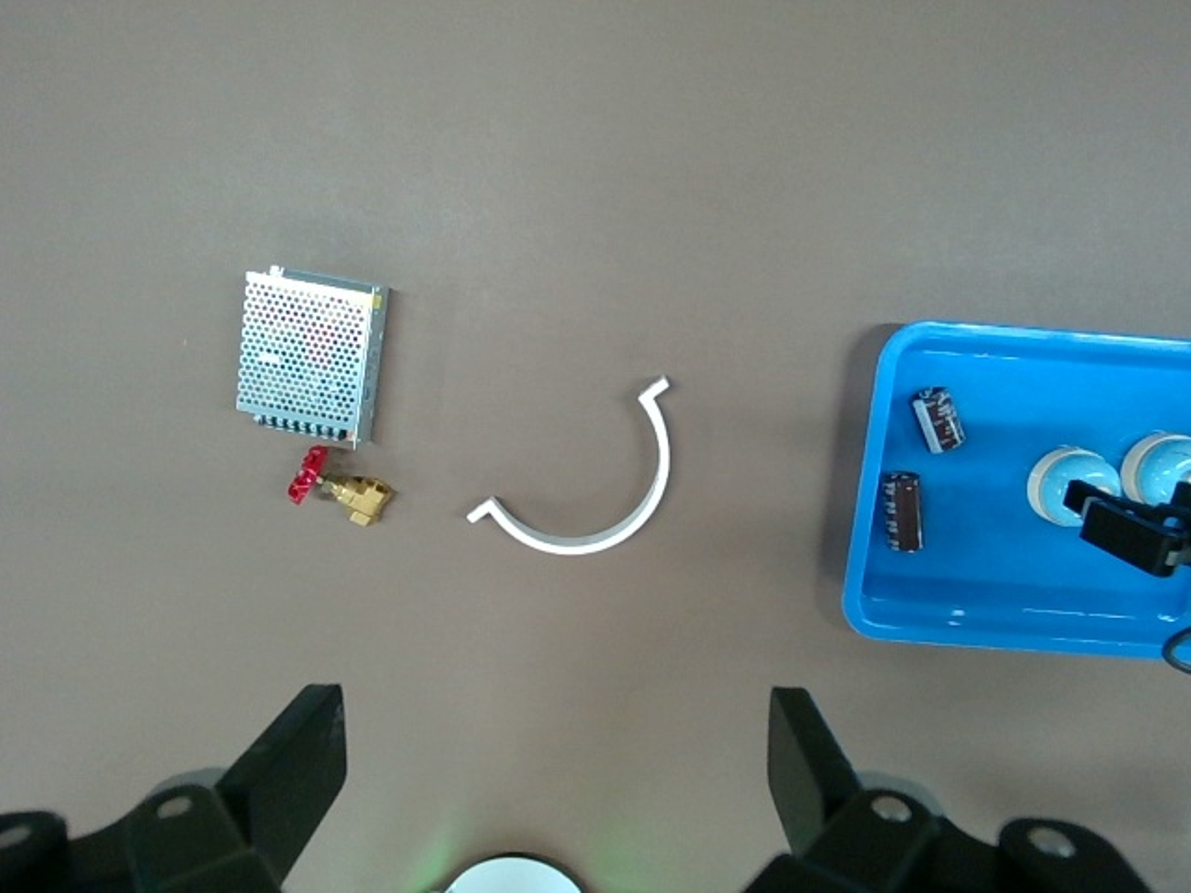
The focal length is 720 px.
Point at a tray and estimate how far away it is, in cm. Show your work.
Location: (998, 577)
Edge pixels: (1014, 647), (1035, 330)
Apparent size = √((1035 - 1014)² + (647 - 330)²) = 318 px
True size ≈ 26.2 cm
Distance from the camera = focal length × true size / apparent size = 720 × 26.2 / 318 = 59.3 cm
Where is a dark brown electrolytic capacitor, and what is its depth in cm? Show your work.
Location: (899, 484)
Edge pixels: (899, 471), (903, 551)
Apparent size = √((903 - 899)² + (551 - 471)²) = 80 px
True size ≈ 6.7 cm
Distance from the camera = focal length × true size / apparent size = 720 × 6.7 / 80 = 60.3 cm
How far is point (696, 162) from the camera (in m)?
0.56
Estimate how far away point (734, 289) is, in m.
0.57
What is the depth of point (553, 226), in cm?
56.8
